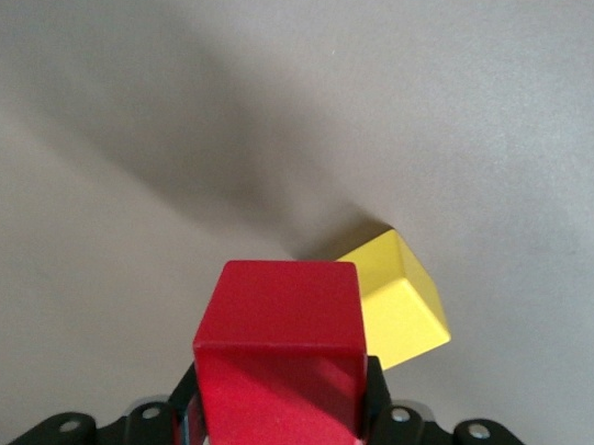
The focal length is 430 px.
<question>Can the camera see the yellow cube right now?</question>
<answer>Yep</answer>
